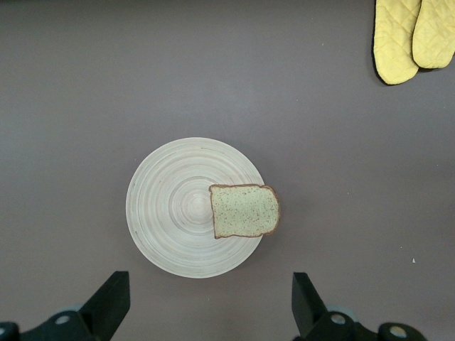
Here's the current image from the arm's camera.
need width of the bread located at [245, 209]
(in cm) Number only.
13.8
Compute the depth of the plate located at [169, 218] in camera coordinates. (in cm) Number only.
60.2
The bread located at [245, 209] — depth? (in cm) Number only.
56.6
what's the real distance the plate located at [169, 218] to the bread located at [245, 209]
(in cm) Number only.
17.0
